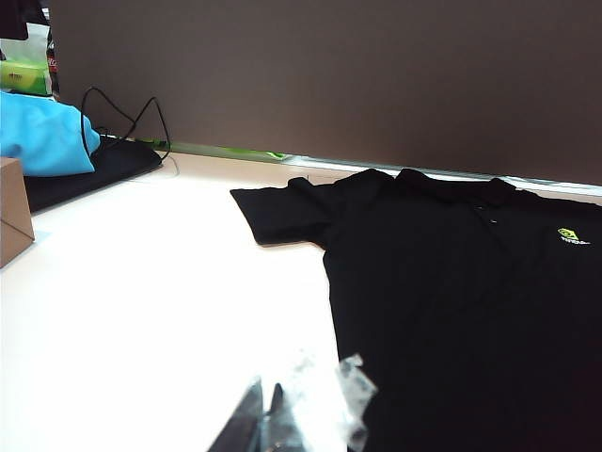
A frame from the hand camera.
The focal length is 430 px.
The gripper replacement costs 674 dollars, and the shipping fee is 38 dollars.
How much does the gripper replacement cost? The gripper replacement costs 674 dollars.
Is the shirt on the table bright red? No, the shirt is black.
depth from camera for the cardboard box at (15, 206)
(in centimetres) 41.6
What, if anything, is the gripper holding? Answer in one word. Nothing
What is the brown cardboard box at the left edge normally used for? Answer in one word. Storage
